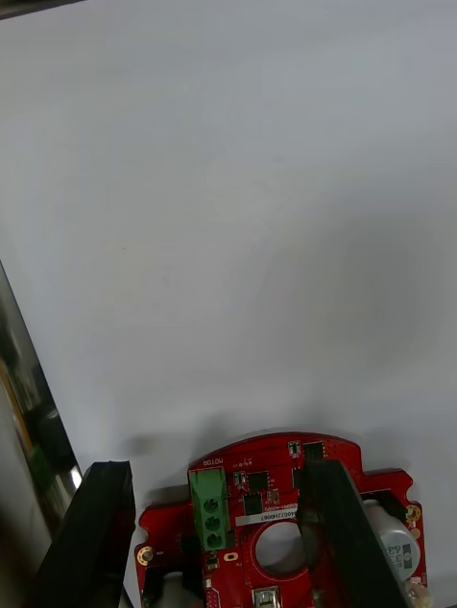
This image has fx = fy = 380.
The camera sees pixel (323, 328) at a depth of 11.1 cm.
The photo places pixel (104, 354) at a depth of 10.6 cm.
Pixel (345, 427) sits 11.9 cm from the camera.
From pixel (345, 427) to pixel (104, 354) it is 7.7 cm.
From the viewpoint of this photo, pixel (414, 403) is 12.0 cm away.
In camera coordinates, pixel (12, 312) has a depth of 10.0 cm.
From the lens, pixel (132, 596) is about 12.2 cm away.
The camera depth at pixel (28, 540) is 10.8 cm.
